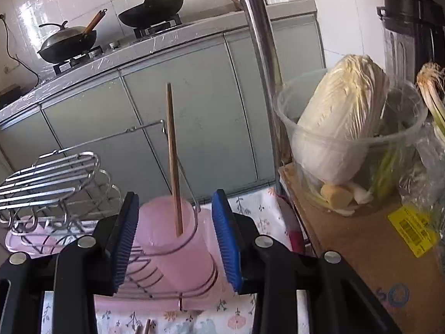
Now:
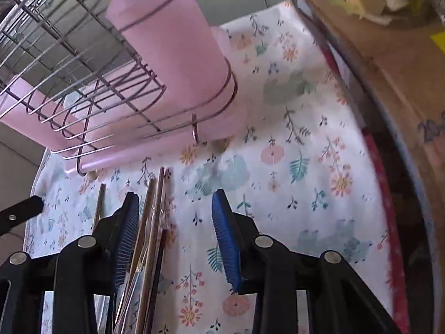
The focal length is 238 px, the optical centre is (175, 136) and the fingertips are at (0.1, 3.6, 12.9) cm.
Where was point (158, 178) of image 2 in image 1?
[144, 327]
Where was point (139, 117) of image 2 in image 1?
[139, 289]
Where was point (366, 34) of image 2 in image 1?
[330, 226]
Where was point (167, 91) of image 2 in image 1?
[164, 276]
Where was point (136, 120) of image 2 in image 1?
[136, 290]
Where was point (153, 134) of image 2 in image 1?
[146, 298]
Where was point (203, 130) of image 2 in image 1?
[186, 303]
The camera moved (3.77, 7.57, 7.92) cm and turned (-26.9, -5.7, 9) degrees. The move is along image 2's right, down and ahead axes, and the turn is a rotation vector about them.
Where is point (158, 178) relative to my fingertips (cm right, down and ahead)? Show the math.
Match in image 1: (144, 327)
Lens distortion: large, but it mostly cancels out here
Corrected for the turn = (144, 327) rotated by (26.9, 5.7, -9) degrees = (188, 186)
Disparity in x = 188 − 158 = 30 px
Pixels from centre = 188 − 175 = 13 px
Depth = (focal length × move right − pixels from centre × move ahead) ÷ disparity = (238 × 3.77 − 13 × 7.92) ÷ 30 = (897.26 − 102.96) ÷ 30 = 794.3 ÷ 30 = 26.5 cm
Right of the camera = (x − centre x) × depth ÷ focal length = (158 − 175) × 26.5 ÷ 238 = -1.9 cm
Down from the camera = (y − centre y) × depth ÷ focal length = (178 − 136) × 26.5 ÷ 238 = 4.7 cm
From the fingertips = (right, down, depth) − fingertips = (-1.9, 4.7, 26.5) − (0.1, 3.6, 12.9) = (-2.0, 1.1, 13.6) cm
Between the fingers? no
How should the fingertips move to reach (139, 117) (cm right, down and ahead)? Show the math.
Match in image 1: (139, 289)
Lens distortion: too large to triangulate
Estimated depth ≈ 26.4 cm
Right of the camera = (x − centre x) × depth ÷ focal length = (139 − 175) × 26.4 ÷ 238 = -4.0 cm
Down from the camera = (y − centre y) × depth ÷ focal length = (117 − 136) × 26.4 ÷ 238 = -2.1 cm
From the fingertips = (right, down, depth) − fingertips = (-4.0, -2.1, 26.4) − (0.1, 3.6, 12.9) = (-4.1, -5.7, 13.5) cm
Between the fingers? no
